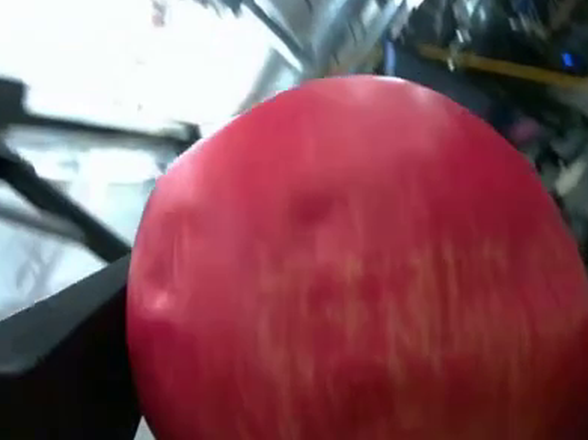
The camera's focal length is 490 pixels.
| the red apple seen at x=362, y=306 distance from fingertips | 2 in |
